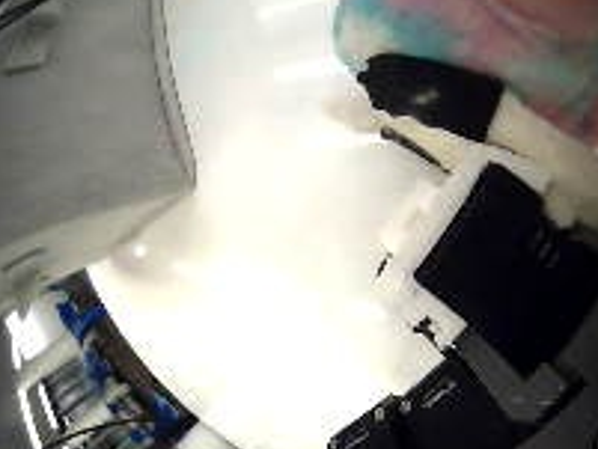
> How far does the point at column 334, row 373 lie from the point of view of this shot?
Relative to the camera, the point at column 334, row 373 sits at a depth of 11.3 cm.
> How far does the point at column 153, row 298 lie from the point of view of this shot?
Relative to the camera, the point at column 153, row 298 sits at a depth of 19.7 cm.
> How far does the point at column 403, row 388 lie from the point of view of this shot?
Relative to the camera, the point at column 403, row 388 sits at a depth of 9.4 cm.
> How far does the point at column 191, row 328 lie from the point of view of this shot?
Relative to the camera, the point at column 191, row 328 sits at a depth of 17.4 cm.
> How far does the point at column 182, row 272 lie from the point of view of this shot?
Relative to the camera, the point at column 182, row 272 sits at a depth of 15.7 cm.
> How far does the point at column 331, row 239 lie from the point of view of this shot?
Relative to the camera, the point at column 331, row 239 sits at a depth of 9.8 cm.
